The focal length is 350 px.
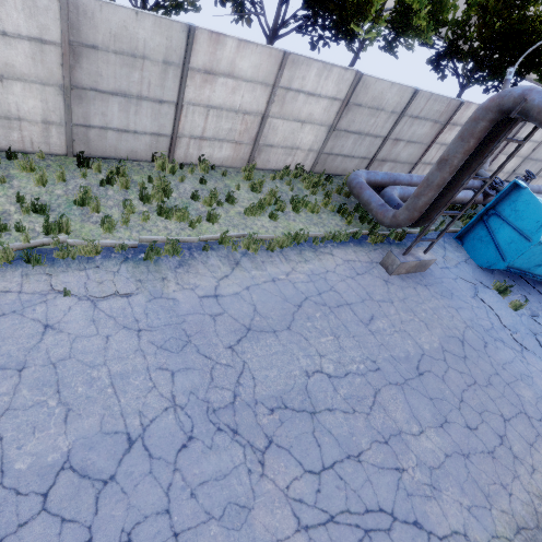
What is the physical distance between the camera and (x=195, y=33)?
918 cm

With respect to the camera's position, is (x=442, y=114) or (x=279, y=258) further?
(x=442, y=114)

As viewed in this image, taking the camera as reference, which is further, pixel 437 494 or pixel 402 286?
pixel 402 286

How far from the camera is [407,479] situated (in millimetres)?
6412

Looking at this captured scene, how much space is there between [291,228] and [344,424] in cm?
619

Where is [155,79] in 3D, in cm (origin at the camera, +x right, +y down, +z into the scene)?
(-309, -506, 946)

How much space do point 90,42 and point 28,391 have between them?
789cm

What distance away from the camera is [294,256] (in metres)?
10.2

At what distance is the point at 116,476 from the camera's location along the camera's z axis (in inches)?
185

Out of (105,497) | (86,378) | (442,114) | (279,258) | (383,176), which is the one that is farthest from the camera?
(442,114)

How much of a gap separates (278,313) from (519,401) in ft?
21.5

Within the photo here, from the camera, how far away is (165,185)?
968 centimetres

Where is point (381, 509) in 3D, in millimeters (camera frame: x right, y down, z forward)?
(1871, 4062, 5820)

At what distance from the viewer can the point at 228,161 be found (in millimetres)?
12353

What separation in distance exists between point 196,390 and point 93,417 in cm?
174

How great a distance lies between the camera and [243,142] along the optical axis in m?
12.1

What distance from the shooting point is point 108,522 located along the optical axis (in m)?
4.28

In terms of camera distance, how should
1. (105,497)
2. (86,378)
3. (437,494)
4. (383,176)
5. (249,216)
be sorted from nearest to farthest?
(105,497) < (86,378) < (437,494) < (249,216) < (383,176)

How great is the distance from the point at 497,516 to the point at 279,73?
12.0 meters

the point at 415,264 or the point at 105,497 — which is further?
the point at 415,264

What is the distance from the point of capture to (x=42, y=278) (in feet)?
21.6

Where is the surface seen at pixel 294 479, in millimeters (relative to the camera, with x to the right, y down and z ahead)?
(383, 3477, 5634)

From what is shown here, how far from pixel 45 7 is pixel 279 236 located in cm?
718
